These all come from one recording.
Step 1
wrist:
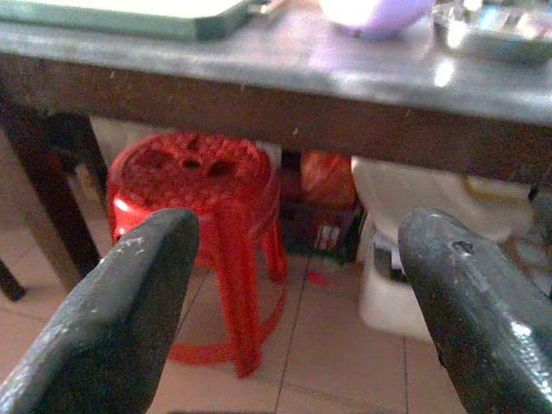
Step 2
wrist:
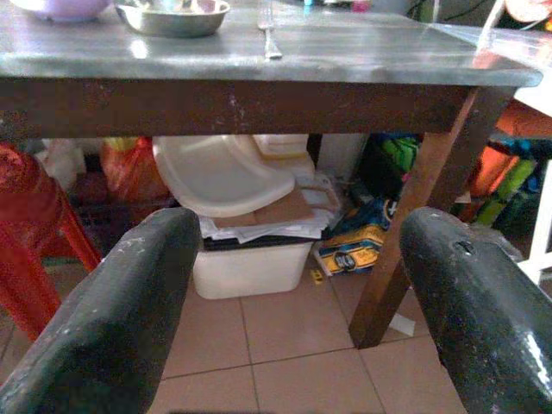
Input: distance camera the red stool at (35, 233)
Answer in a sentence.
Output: Relative to the camera, the red stool at (35, 233) sits at a depth of 0.566 m.
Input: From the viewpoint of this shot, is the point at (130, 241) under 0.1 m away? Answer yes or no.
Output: yes
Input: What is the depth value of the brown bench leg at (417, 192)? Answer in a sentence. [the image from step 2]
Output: The range from the camera to the brown bench leg at (417, 192) is 0.603 m.
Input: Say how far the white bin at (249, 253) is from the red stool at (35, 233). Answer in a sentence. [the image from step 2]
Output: In the real scene, the white bin at (249, 253) and the red stool at (35, 233) are separated by 0.460 m, point to point.
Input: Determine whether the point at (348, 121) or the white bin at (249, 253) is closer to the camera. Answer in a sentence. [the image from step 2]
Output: Between the white bin at (249, 253) and the point at (348, 121), the nearer to the camera turns out to be the point at (348, 121).
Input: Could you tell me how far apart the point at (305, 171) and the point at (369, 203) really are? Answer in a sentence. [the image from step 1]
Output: The real-world distance between the point at (305, 171) and the point at (369, 203) is approximately 0.189 m.
